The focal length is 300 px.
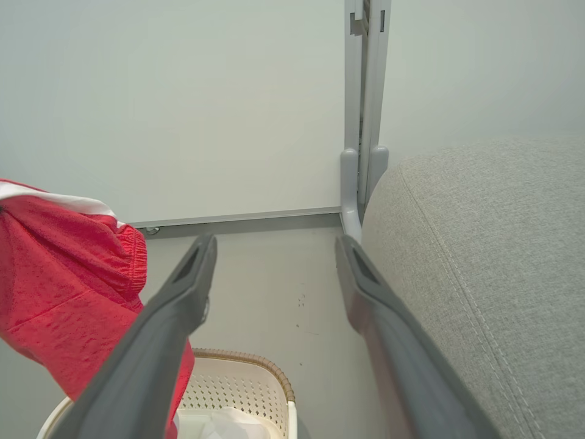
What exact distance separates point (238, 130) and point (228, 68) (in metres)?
0.132

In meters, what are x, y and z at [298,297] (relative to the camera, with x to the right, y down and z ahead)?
(0.013, 0.173, 0.663)

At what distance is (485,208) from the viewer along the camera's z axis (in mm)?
305

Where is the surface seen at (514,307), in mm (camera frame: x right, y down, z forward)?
(158, 63, 224)

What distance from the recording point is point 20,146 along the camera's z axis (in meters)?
0.683

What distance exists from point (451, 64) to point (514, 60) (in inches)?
4.63

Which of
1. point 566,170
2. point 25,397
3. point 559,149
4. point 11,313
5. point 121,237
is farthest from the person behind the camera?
point 25,397

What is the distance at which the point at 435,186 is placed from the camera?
0.359m

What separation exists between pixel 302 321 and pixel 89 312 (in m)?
0.460

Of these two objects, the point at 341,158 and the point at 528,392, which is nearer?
the point at 528,392

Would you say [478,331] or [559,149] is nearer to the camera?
[478,331]

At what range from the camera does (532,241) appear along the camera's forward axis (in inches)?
10.14

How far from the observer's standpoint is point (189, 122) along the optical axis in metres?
0.663

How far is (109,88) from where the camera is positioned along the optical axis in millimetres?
613

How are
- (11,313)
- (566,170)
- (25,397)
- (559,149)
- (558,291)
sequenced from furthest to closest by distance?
(25,397) → (559,149) → (566,170) → (558,291) → (11,313)

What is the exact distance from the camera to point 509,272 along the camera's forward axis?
9.62 inches

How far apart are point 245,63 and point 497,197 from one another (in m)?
0.507

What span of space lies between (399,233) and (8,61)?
2.779ft

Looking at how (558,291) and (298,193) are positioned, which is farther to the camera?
(298,193)

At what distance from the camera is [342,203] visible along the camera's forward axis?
30.63 inches

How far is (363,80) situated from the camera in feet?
2.079

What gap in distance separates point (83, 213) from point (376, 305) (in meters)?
0.245

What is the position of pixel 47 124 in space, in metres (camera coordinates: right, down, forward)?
(-0.588, -0.230, 0.652)
